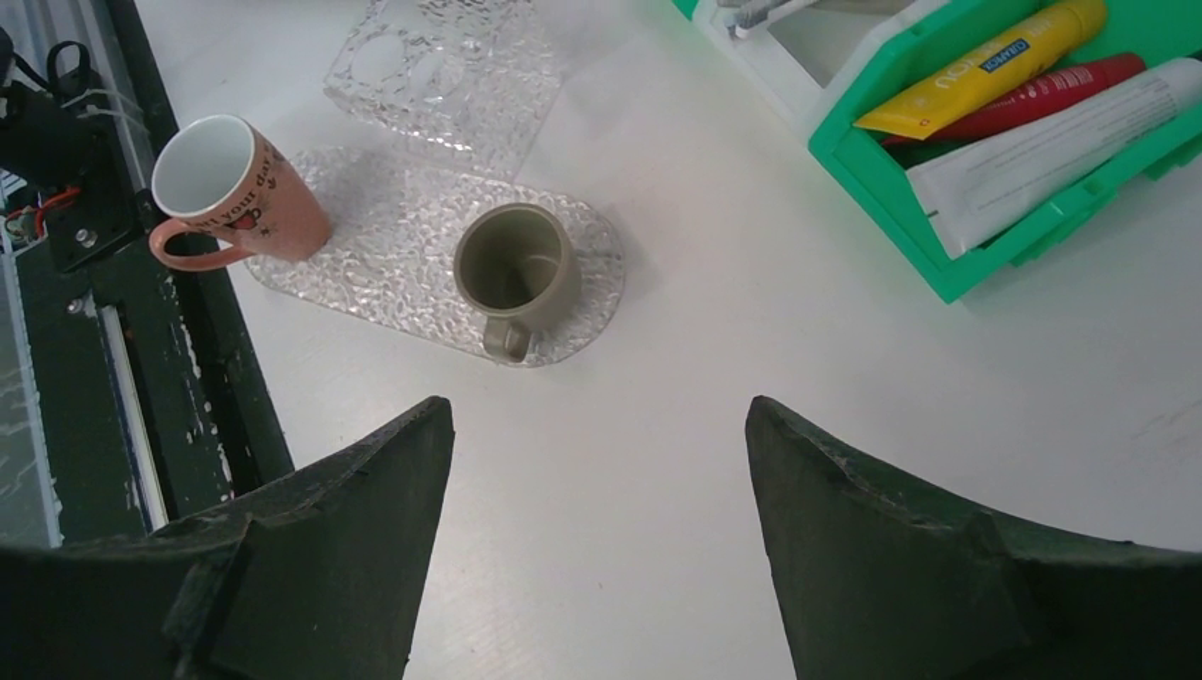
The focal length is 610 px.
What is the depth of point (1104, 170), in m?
0.27
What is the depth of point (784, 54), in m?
0.36
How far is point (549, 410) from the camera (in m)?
0.36
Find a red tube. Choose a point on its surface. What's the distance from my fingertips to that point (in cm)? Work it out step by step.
Where the fingertips would meet: pixel (599, 409), depth ≈ 14.9 cm
Red tube: pixel (1062, 88), depth ≈ 32.6 cm
Ahead = object depth - fingertip depth = 32.6 - 14.9 = 17.7 cm
Right of the fingertips ≈ 24.7 cm
Down from the fingertips ≈ -15.2 cm
Total distance = √(ahead² + right² + down²) = √(17.7² + 24.7² + (-15.2)²) = 34.0 cm
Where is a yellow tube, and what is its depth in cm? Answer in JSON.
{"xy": [1028, 48], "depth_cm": 31.5}
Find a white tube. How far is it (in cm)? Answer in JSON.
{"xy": [983, 184], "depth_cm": 29.3}
